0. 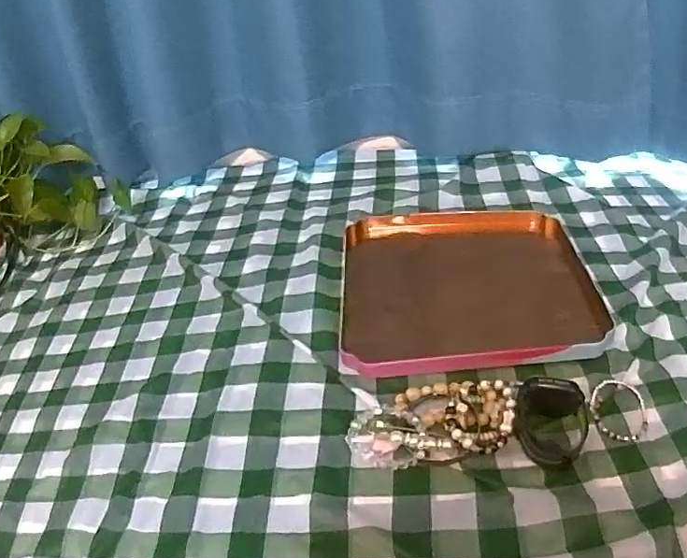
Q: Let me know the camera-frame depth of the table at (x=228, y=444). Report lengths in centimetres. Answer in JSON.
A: {"result_cm": 44.3}
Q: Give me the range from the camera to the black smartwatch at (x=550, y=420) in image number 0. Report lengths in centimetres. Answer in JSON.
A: {"result_cm": 42.1}
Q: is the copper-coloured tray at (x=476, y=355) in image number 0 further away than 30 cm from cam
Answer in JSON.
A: {"result": true}
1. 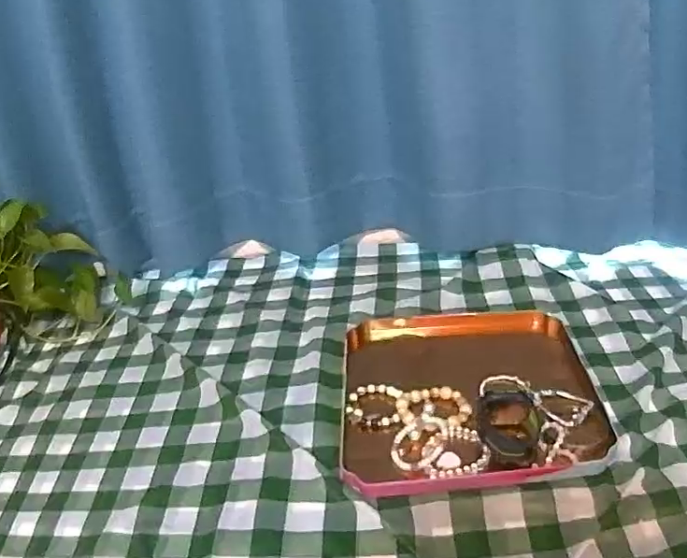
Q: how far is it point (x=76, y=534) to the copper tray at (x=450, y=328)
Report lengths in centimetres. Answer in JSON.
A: {"result_cm": 46.7}
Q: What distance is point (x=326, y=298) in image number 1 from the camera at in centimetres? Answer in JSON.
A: {"result_cm": 77.1}
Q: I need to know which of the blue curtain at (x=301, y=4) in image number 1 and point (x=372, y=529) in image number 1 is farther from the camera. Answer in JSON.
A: {"result": "blue curtain at (x=301, y=4) in image number 1"}
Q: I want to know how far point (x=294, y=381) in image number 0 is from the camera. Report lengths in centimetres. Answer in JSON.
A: {"result_cm": 49.3}
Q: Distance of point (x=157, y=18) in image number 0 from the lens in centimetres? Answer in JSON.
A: {"result_cm": 71.5}
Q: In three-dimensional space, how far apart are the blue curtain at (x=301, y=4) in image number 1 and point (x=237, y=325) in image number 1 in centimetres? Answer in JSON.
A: {"result_cm": 43.0}
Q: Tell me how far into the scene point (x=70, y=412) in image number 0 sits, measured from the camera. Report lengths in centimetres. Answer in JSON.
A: {"result_cm": 50.4}
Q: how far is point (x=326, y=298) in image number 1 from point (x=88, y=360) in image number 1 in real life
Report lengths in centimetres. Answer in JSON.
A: {"result_cm": 33.3}
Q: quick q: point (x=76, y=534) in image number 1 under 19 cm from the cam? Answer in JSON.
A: {"result": false}
